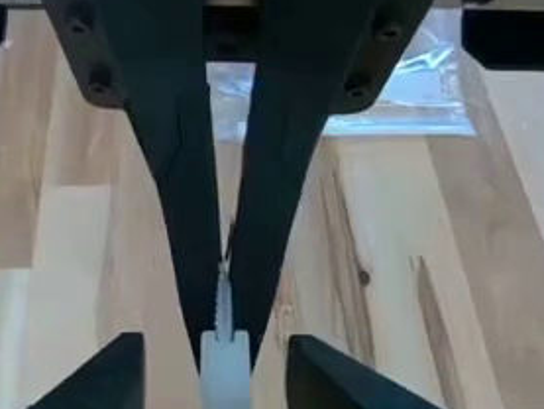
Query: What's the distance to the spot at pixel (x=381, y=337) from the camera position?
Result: 31.1 cm
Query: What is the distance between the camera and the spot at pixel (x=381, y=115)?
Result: 39.7 cm
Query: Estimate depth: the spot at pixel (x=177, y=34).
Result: 11.6 cm
